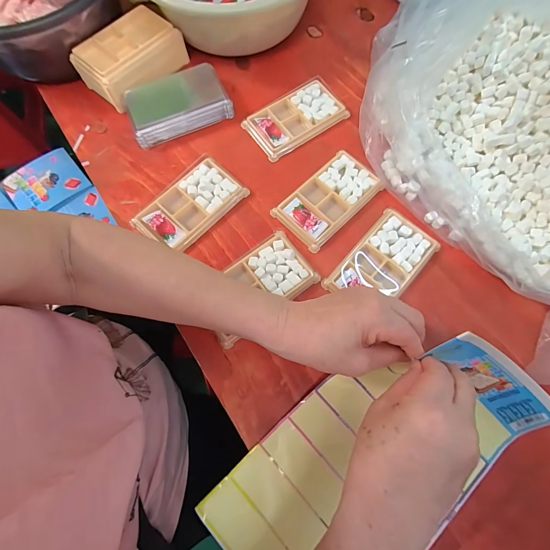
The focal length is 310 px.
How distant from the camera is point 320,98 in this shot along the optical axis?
44.4 centimetres

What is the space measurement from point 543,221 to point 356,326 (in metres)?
0.31

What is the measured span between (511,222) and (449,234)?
7.0 centimetres

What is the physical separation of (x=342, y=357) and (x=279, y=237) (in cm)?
18.4

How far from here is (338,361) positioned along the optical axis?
24.0 cm

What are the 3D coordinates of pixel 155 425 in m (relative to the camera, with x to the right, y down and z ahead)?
(-0.134, 0.169, 0.343)

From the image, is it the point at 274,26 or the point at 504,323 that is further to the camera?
the point at 274,26

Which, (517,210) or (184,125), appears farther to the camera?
(184,125)

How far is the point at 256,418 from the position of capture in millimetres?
329

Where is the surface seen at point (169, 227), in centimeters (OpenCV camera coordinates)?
(-13.2, -5.9, 38.3)

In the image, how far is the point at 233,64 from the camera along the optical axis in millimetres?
482

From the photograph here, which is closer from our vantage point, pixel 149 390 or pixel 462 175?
pixel 149 390

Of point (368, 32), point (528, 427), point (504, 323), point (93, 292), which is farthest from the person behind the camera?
point (368, 32)

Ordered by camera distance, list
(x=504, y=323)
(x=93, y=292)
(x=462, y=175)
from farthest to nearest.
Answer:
(x=462, y=175) > (x=504, y=323) > (x=93, y=292)

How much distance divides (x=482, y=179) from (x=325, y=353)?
330 mm

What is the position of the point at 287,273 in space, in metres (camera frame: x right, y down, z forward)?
(0.015, -0.002, 0.367)

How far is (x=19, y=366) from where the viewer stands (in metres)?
0.21

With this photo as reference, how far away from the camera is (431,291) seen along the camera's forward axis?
0.37m

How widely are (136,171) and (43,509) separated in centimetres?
37.4

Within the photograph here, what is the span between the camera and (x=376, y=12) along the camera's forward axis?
513 mm

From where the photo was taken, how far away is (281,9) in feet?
1.30

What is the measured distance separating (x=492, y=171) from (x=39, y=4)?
65.3cm

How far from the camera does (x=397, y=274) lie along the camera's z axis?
0.37 meters
